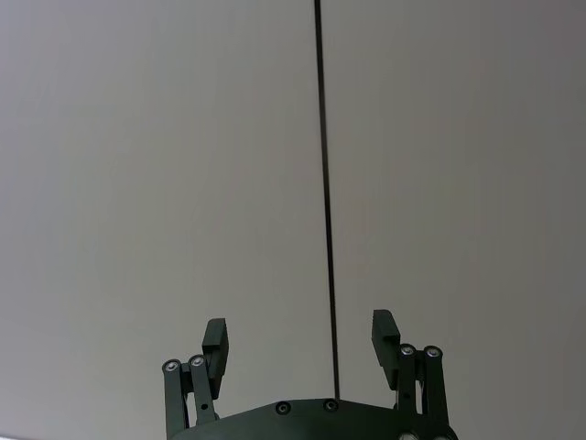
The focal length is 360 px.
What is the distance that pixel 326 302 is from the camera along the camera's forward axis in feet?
0.945

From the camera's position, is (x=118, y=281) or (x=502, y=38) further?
(x=118, y=281)

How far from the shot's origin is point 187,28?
0.248m

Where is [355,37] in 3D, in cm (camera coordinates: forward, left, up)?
(22.4, -4.1, 11.5)

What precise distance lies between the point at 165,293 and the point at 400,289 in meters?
0.203

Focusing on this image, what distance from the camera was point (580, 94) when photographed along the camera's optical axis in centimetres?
20.4

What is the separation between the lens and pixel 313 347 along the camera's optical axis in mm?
304

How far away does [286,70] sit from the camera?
0.241 m

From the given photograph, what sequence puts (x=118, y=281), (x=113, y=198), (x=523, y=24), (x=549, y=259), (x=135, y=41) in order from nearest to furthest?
(x=523, y=24) < (x=549, y=259) < (x=135, y=41) < (x=113, y=198) < (x=118, y=281)

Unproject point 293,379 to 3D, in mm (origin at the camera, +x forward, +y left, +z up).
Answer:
(319, -3, -142)

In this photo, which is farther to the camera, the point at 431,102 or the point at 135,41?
the point at 135,41

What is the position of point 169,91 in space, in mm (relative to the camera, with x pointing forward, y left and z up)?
(265, 89, 95)

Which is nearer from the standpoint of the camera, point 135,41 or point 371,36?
point 371,36

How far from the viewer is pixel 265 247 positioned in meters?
0.286

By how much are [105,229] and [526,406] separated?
372 mm

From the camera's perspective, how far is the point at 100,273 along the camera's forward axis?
0.335 metres

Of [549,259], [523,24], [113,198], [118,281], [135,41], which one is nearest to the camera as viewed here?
[523,24]

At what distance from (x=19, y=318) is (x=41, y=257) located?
0.090 m

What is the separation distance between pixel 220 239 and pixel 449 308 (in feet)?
0.601

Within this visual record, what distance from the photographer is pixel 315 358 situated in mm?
307

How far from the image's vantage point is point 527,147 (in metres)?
0.220

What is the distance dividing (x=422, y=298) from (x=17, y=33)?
1.222ft

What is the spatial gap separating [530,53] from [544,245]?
4.71 inches
